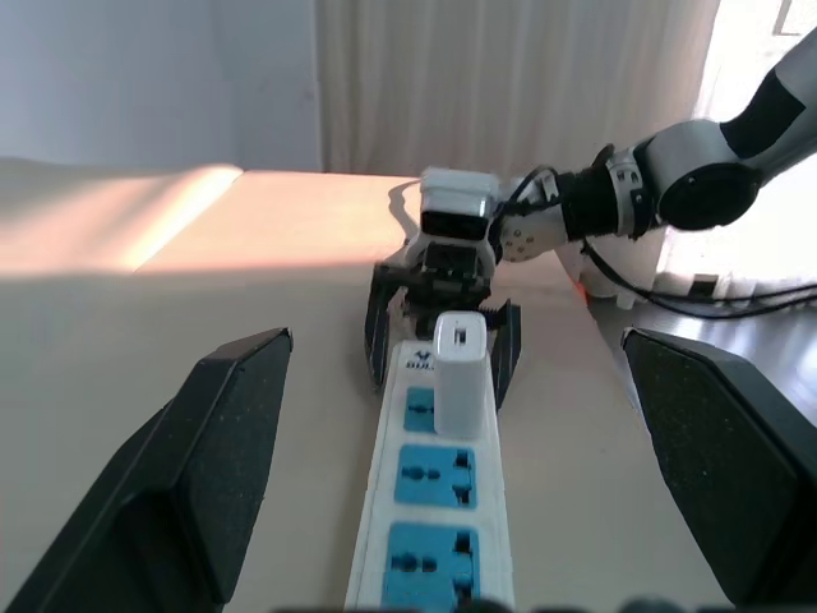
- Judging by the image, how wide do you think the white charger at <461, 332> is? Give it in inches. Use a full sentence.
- The real-world width of the white charger at <461, 332> is close to 0.9 inches.
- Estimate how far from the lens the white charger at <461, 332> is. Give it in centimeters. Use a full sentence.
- The depth of the white charger at <461, 332> is 22.1 centimeters.
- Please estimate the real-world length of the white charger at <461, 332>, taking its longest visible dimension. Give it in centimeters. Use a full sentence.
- A ruler laid along the white charger at <461, 332> would read about 5.6 centimeters.
